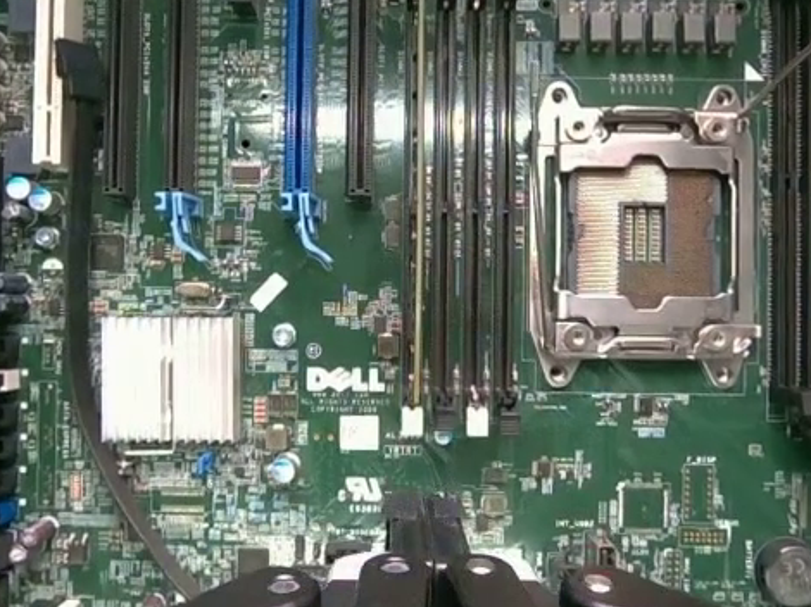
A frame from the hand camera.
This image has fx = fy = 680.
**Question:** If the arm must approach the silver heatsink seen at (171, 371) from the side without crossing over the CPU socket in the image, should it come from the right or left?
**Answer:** left

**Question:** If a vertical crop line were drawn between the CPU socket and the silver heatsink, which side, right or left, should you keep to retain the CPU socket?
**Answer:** right

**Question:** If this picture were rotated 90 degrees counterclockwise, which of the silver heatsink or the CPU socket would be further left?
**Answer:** the CPU socket

